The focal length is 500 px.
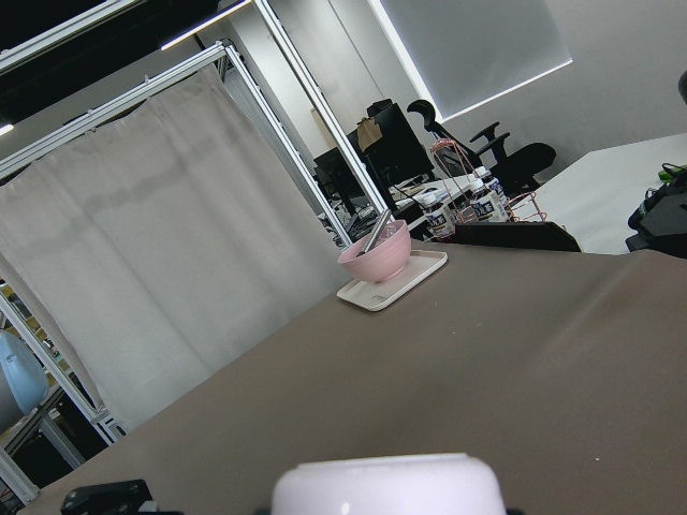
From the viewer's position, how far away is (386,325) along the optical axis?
960 mm

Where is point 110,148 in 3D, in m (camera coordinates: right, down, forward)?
(-0.852, -0.390, 1.800)

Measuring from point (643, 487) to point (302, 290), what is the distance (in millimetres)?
1643

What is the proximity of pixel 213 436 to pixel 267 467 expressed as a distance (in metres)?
0.265

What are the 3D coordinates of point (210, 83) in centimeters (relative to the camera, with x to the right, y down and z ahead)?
(-50.5, -65.3, 187.2)

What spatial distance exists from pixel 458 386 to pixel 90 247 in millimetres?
1568

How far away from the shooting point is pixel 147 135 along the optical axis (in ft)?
5.995

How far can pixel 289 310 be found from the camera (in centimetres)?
196.5

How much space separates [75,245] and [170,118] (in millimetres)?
570

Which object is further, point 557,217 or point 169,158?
point 169,158

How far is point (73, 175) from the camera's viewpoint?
5.777ft

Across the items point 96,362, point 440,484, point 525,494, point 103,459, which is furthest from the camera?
point 96,362

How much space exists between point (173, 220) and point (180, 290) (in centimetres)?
26.3

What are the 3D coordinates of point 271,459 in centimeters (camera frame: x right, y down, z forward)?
(-11.1, 30.6, 74.5)

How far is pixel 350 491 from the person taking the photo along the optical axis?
116 mm

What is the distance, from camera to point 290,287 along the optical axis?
6.424 ft

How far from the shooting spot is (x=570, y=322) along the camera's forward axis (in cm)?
62.9

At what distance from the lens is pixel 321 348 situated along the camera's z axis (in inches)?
41.54

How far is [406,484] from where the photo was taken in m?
0.114

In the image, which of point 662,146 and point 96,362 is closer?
point 662,146

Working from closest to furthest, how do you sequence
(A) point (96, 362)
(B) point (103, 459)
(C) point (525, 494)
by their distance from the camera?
(C) point (525, 494) < (B) point (103, 459) < (A) point (96, 362)

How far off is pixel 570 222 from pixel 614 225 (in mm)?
148

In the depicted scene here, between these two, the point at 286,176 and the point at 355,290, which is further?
the point at 286,176
